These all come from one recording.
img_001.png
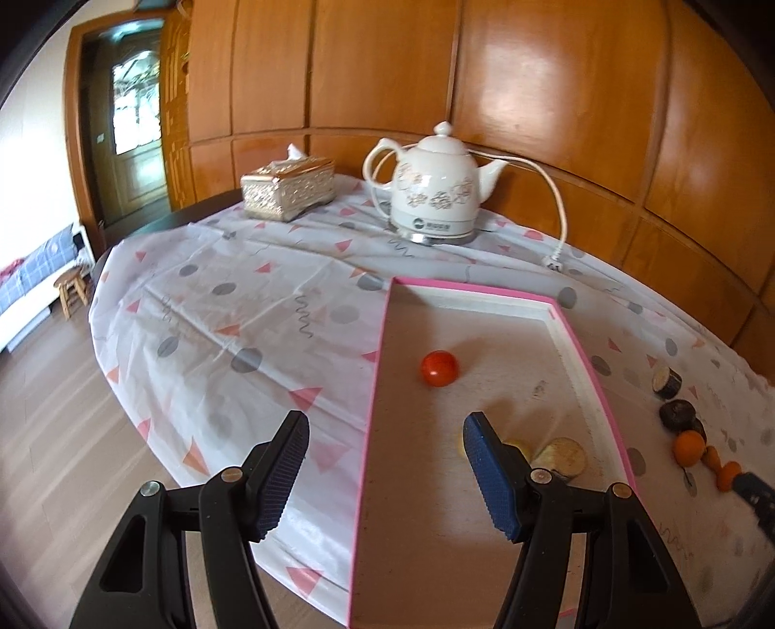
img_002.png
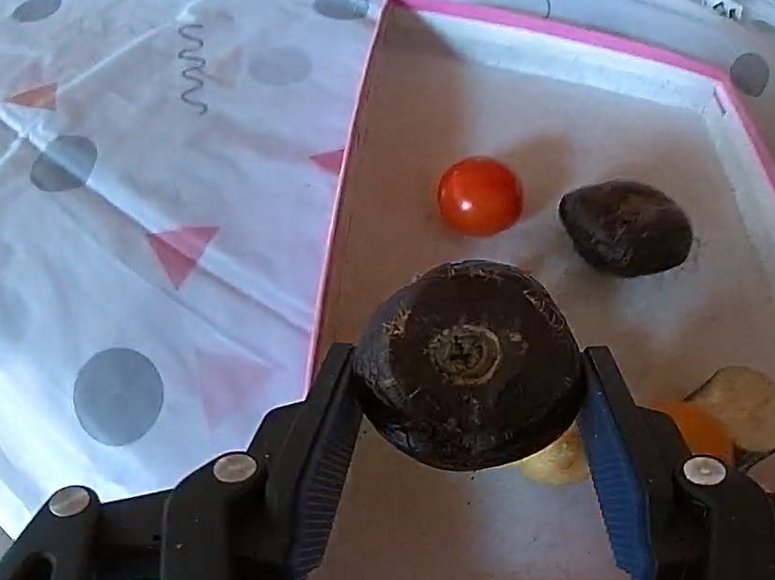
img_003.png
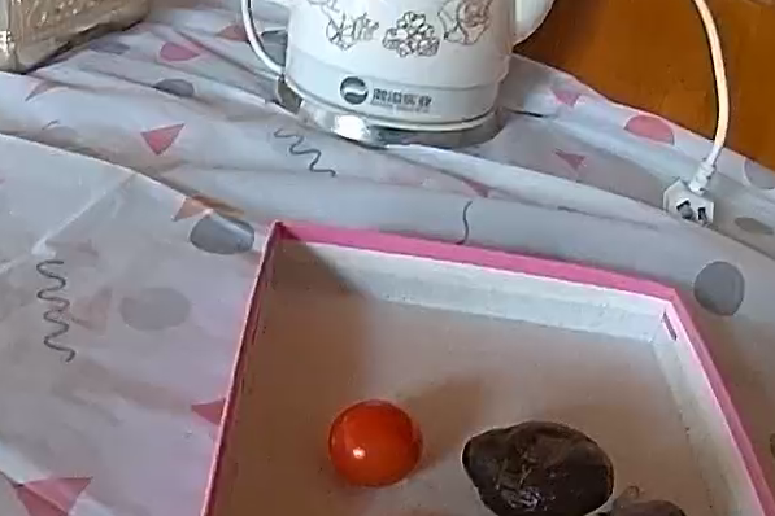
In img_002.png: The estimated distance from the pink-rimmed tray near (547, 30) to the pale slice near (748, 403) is twenty centimetres.
